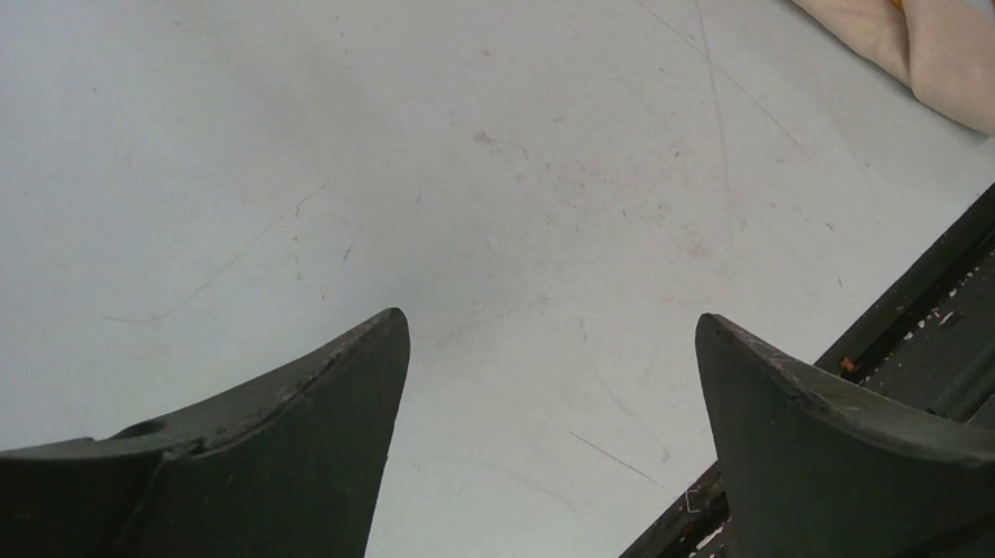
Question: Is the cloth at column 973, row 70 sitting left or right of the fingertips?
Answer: right

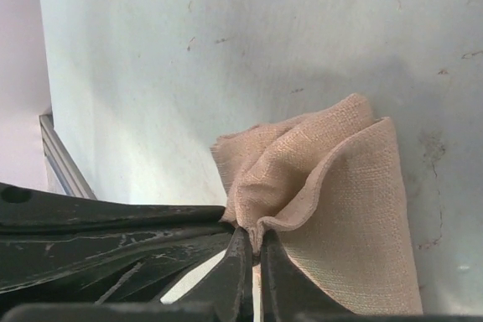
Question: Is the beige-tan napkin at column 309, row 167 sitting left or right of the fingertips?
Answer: right

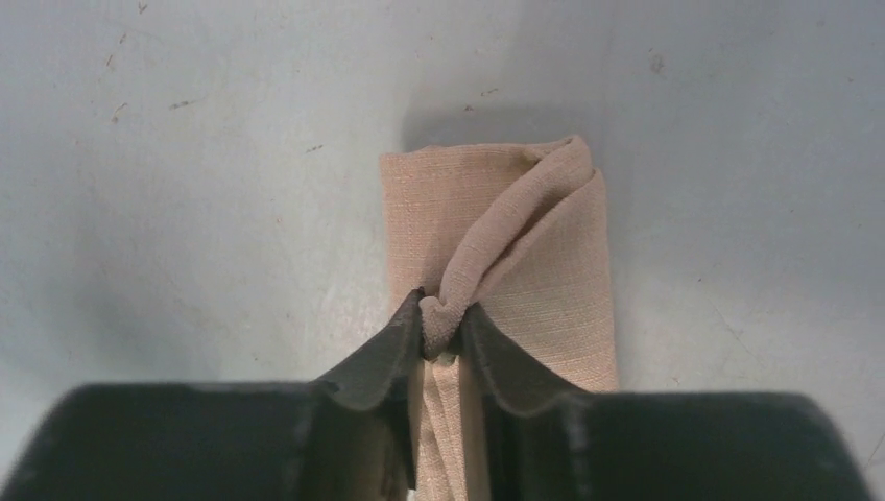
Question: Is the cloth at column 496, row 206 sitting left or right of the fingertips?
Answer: right

